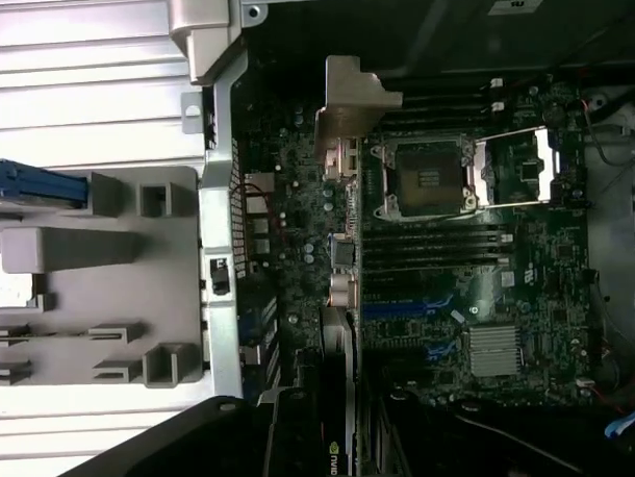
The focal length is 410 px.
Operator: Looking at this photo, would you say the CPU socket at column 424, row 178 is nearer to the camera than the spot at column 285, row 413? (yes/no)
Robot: No
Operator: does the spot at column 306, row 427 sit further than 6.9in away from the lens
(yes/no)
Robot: No
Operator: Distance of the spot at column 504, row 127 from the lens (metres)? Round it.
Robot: 0.37
